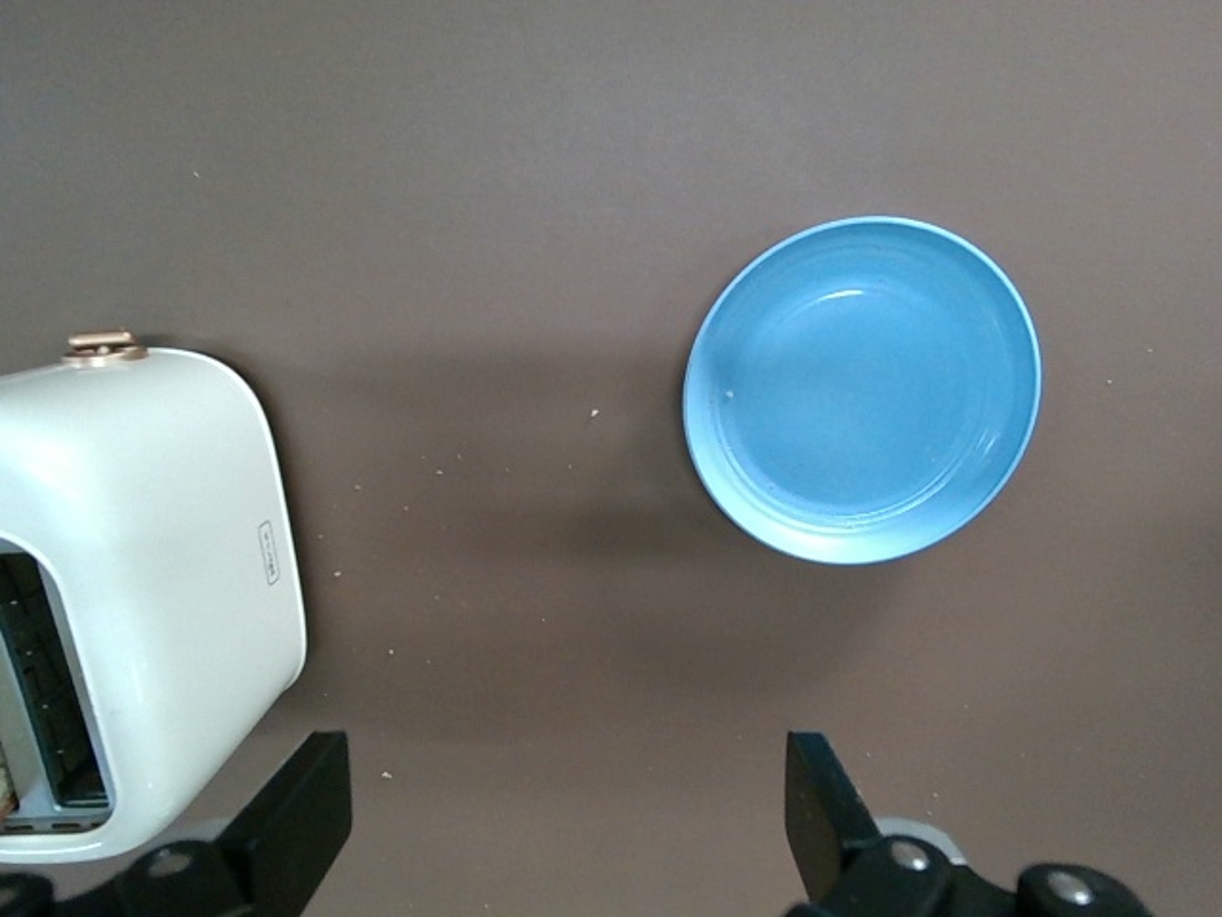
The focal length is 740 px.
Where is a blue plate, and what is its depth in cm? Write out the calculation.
Pixel: (863, 383)
Edge pixels: (684, 390), (1039, 390)
Size in pixels = 1039 - 684 = 355 px
Actual size ≈ 19.7 cm
Distance = focal length × actual size / size in pixels = 740 × 19.7 / 355 = 41.1 cm
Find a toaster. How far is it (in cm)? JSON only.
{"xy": [155, 616], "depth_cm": 33.0}
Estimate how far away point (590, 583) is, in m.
0.479
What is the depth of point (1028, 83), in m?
0.388
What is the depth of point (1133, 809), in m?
0.522
